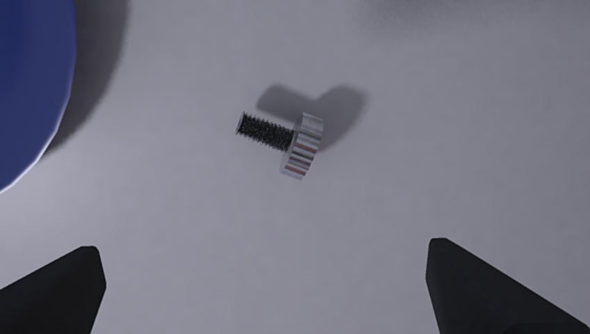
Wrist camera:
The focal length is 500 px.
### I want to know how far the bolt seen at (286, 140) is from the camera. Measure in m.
0.217

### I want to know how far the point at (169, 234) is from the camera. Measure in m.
0.259

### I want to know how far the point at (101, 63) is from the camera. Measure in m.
0.221

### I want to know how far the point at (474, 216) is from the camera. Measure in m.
0.253

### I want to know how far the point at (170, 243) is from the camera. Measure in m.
0.261

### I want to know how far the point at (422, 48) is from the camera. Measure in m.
0.217

